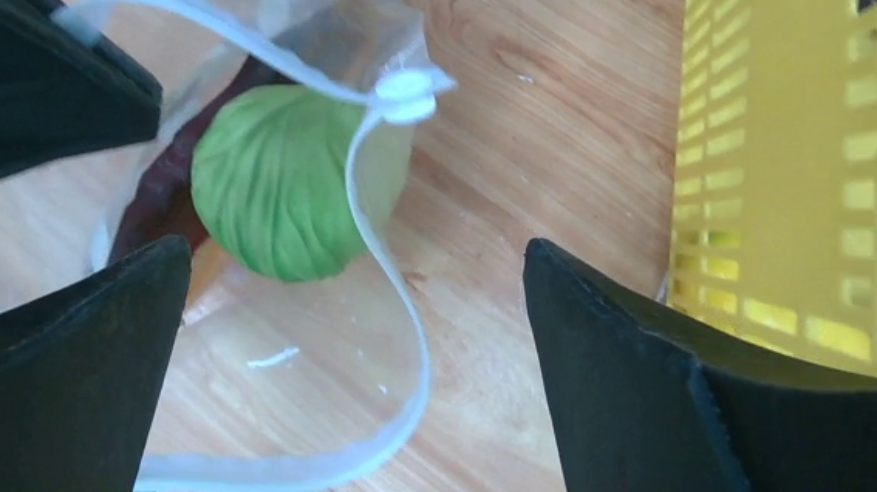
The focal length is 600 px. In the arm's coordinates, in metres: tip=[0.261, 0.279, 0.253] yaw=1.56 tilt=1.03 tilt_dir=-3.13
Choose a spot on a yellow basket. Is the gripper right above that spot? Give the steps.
Yellow basket: pixel (778, 124)
Going straight down, the gripper lands at: (385, 265)
Offset right in the picture ≈ 0.163 m
Offset up in the picture ≈ 0.055 m
Picture right, in the arm's axes = (cos(yaw), sin(yaw)) = (cos(1.56), sin(1.56)) = (0.011, 1.000)
Picture up, in the arm's axes = (-sin(yaw), cos(yaw)) = (-1.000, 0.011)
Move = offset right × picture right + offset up × picture up = 0.163 × (0.011, 1.000) + 0.055 × (-1.000, 0.011) = (-0.053, 0.164) m
Target = tip + move = (0.261, 0.279) + (-0.053, 0.164) = (0.208, 0.443) m
Distance to move = √((-0.053)² + 0.164²) = 0.172 m
Lined up (within 0.02 m)? 0.172 ≥ 0.02, so no
